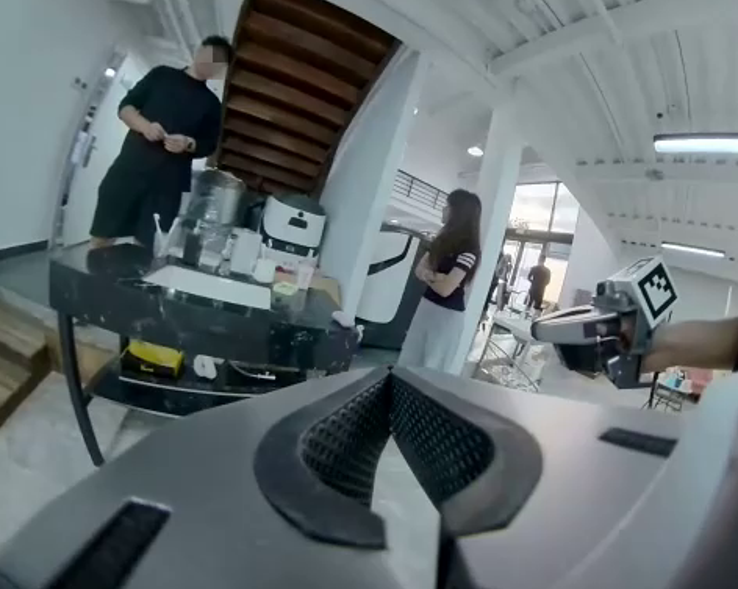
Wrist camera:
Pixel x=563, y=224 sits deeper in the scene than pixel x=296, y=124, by 3.1 meters.
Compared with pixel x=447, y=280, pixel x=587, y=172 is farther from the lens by 0.7 meters.
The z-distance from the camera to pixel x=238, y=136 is 2.1 meters.
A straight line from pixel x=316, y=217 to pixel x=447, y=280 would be 1.3 meters long.
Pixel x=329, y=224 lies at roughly 2.3 meters from the camera.
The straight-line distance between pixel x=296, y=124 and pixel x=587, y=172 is 3.5 meters.
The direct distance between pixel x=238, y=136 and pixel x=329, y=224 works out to 1.5 meters.
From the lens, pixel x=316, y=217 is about 2.0 meters away.
